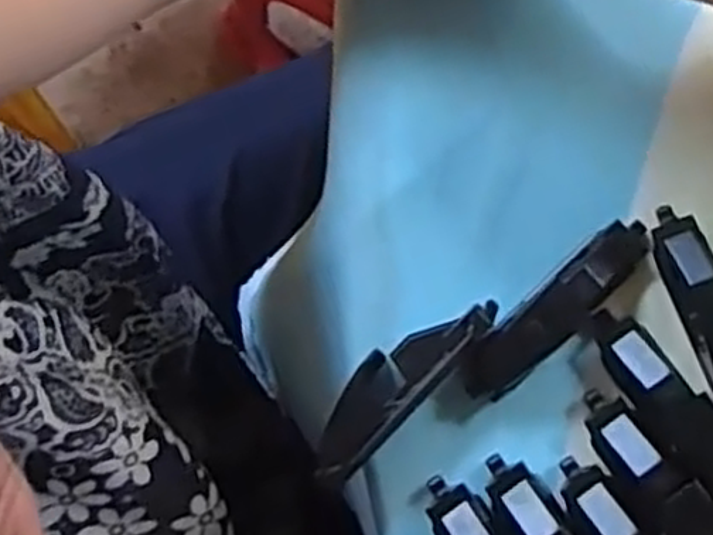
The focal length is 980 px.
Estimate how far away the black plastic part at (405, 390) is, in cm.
32.7
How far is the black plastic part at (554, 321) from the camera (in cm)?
33.1
